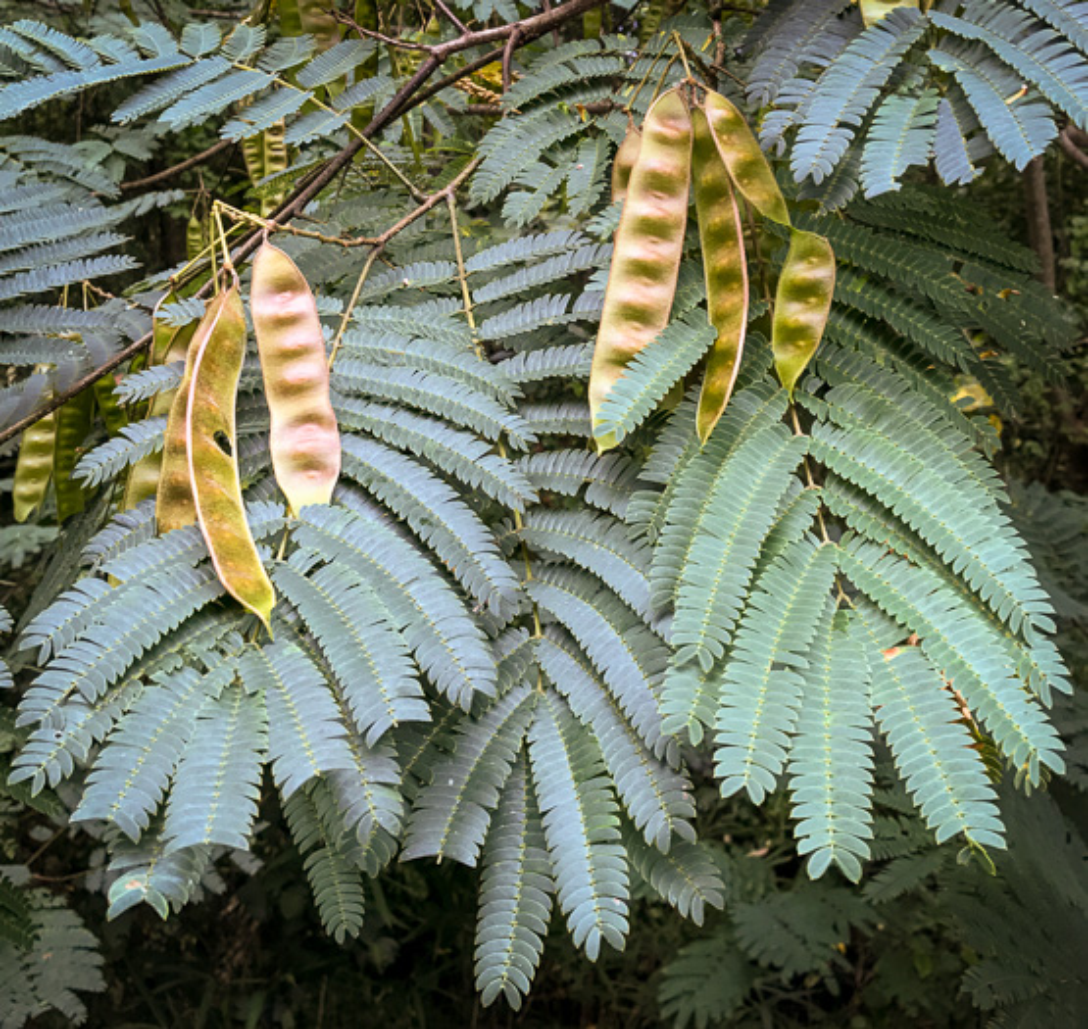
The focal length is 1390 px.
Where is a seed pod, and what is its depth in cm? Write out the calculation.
Pixel: (645, 247)
Endpoints: (598, 443), (681, 95)
Size in pixels = √((681 − 598)² + (443 − 95)²) = 358 px
Physical size ≈ 13.9 cm
Distance = focal length × physical size ÷ size in pixels = 1390 × 13.9 ÷ 358 = 54.0 cm
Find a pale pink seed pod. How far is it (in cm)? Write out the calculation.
Pixel: (295, 381)
Endpoints: (269, 244), (314, 502)
Size in pixels = √((314 − 269)² + (502 − 244)²) = 262 px
Physical size ≈ 10.4 cm
Distance = focal length × physical size ÷ size in pixels = 1390 × 10.4 ÷ 262 = 55.2 cm
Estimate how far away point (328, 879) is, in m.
0.51
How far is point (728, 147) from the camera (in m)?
0.53
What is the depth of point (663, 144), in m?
0.54
